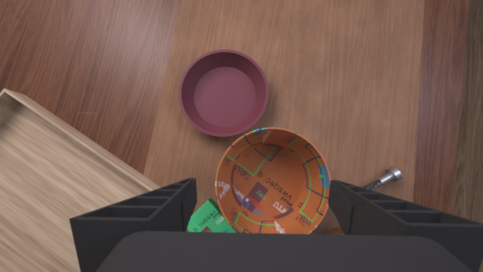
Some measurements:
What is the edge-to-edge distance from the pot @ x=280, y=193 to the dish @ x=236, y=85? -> Approximately 1.2cm
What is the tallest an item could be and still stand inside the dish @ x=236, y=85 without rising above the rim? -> Approximately 1.5cm
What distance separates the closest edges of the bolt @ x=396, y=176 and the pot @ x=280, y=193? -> Approximately 5.6cm
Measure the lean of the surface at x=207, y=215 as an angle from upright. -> Approximately 90 deg
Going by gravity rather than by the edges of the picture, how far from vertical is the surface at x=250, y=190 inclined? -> Approximately 90 deg
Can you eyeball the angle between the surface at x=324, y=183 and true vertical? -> Approximately 5 deg
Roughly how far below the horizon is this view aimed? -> Approximately 82 deg
